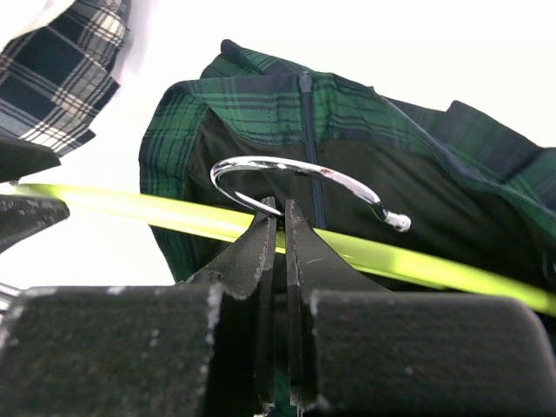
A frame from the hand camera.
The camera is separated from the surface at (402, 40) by 0.366 meters.
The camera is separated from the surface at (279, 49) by 0.429 meters.
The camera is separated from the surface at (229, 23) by 0.468 meters.
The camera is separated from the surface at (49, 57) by 0.365 meters.
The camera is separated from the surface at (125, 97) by 0.519 meters.
